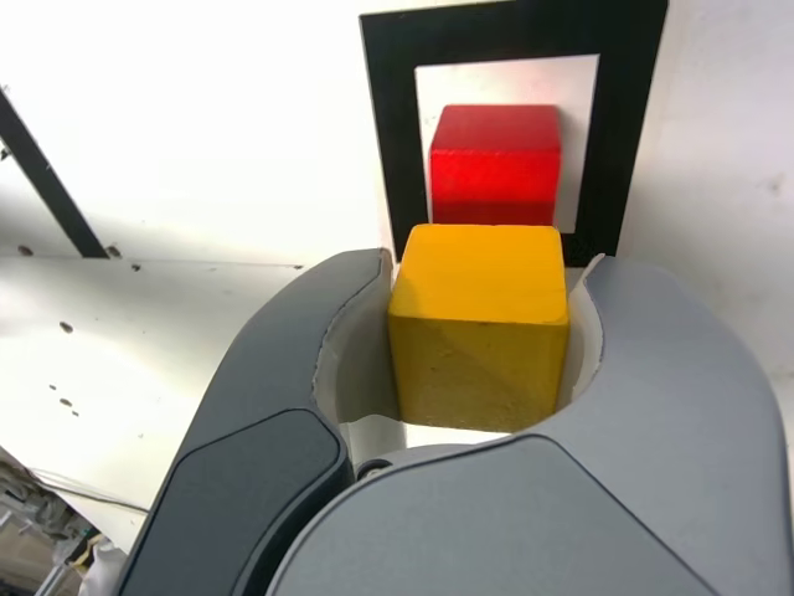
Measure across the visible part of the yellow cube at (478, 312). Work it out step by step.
Actual size ~ 5.2 cm
Edge pixels: (476, 429), (480, 225)
Apparent size = sqrt((480 - 476)**2 + (429 - 225)**2) = 204 px
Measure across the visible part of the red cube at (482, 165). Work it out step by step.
Actual size ~ 3.9 cm
Edge pixels: (429, 165), (560, 165)
Apparent size = 560 - 429 = 131 px
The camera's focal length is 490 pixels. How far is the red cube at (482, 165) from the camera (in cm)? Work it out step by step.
Depth = focal length * actual size / apparent size = 490 * 3.9 / 131 = 14.6 cm
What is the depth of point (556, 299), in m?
0.104
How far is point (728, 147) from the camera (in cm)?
16.8
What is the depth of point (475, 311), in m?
0.105
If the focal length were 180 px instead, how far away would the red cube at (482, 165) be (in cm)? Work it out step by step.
Depth = focal length * actual size / apparent size = 180 * 3.9 / 131 = 5.4 cm
